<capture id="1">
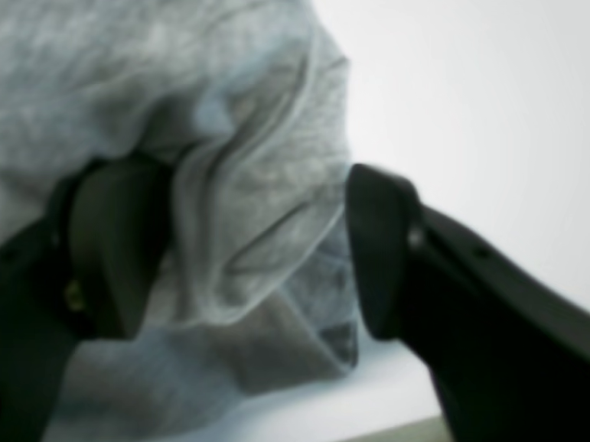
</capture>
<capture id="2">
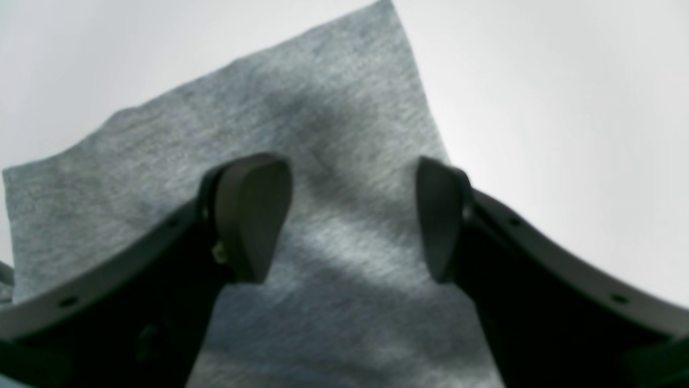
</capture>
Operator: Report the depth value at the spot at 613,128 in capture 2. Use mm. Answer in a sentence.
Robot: It's roughly 113 millimetres from the lens.
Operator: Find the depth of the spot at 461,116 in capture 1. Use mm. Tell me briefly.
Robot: Maybe 143 millimetres.
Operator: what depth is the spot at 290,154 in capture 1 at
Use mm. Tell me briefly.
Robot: 110 millimetres.
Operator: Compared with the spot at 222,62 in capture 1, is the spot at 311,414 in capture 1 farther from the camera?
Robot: Yes
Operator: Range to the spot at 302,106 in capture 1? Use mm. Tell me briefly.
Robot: Looks like 107 millimetres.
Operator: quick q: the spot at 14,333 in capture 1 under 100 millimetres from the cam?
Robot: Yes
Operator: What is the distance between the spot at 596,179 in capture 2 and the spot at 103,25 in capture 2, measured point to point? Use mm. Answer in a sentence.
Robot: I'd say 212 millimetres.
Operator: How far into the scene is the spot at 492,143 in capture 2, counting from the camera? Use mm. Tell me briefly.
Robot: 119 millimetres from the camera.
